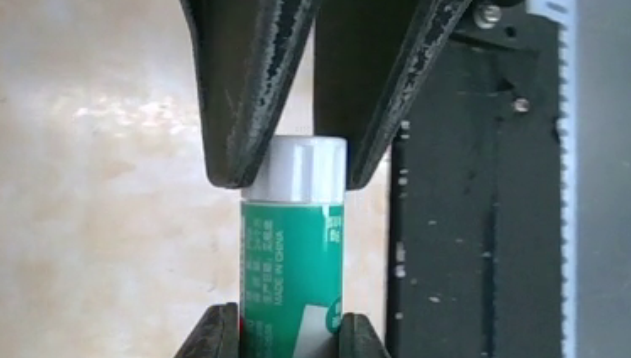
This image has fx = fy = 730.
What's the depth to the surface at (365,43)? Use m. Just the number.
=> 0.134
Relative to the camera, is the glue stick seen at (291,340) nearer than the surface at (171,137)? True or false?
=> true
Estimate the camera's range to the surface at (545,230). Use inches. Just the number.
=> 16.6
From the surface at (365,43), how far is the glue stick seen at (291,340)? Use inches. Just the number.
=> 2.2
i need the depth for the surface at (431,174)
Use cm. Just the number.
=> 38.5
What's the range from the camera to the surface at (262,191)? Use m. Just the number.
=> 0.129
